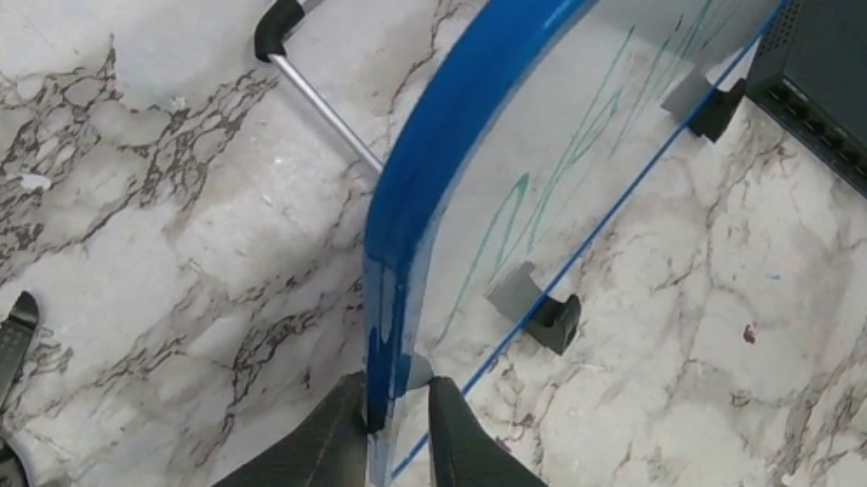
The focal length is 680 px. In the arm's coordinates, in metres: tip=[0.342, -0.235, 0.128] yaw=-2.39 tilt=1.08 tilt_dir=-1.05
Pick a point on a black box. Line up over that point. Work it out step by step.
Black box: at (850, 72)
Spot straight below the gripper: (296, 402)
Gap right in the image: about 0.279 m
Gap up in the image: about 0.171 m
Image right, in the arm's axes = (cos(yaw), sin(yaw)) = (cos(-2.39), sin(-2.39)) = (-0.731, -0.683)
Image up, in the arm's axes = (-sin(yaw), cos(yaw)) = (0.683, -0.731)
Move = gap right * image right + gap up * image up = 0.279 * (-0.731, -0.683) + 0.171 * (0.683, -0.731) = (-0.087, -0.316) m
Target = tip + move = (0.342, -0.235) + (-0.087, -0.316) = (0.255, -0.551) m
Length of the move = sqrt((-0.087)^2 + (-0.316)^2) = 0.328 m
Lined up to begin with (within 0.02 m)? 0.328 >= 0.02, so no
